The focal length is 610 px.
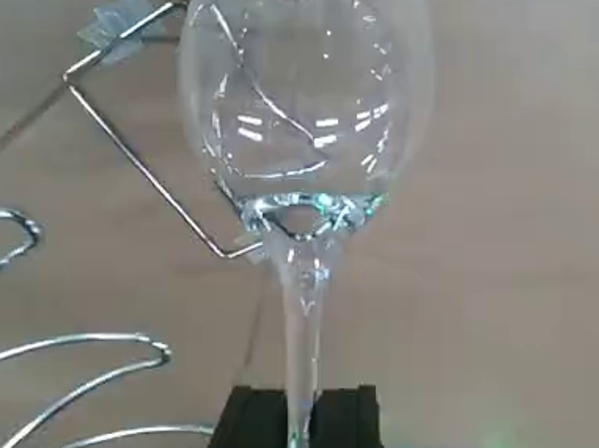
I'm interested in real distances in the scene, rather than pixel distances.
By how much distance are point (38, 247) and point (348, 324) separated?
0.291 m

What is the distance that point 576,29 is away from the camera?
38.4 centimetres

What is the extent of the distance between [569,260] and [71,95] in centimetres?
41.7

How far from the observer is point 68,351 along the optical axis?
2.135 ft

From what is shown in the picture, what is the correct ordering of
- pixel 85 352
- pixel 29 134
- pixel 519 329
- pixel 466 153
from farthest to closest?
pixel 85 352 > pixel 519 329 > pixel 29 134 > pixel 466 153

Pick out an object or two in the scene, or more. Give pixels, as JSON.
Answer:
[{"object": "clear goblet", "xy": [307, 76]}]

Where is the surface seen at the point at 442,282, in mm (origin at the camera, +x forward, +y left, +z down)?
(528, -126, 51)

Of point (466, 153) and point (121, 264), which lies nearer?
point (466, 153)

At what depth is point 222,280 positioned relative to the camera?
1.840 ft

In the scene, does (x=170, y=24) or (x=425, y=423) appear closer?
(x=170, y=24)

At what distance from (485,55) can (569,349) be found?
0.309 metres

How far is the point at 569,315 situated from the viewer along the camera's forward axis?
0.532 metres

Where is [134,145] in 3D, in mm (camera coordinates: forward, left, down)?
(485, 128, -61)

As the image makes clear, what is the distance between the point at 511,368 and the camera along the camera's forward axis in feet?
1.912

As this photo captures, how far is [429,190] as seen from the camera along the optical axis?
473mm

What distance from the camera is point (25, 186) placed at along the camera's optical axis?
52.4cm

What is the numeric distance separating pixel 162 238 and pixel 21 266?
5.84 inches

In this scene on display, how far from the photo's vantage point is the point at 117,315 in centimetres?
60.7
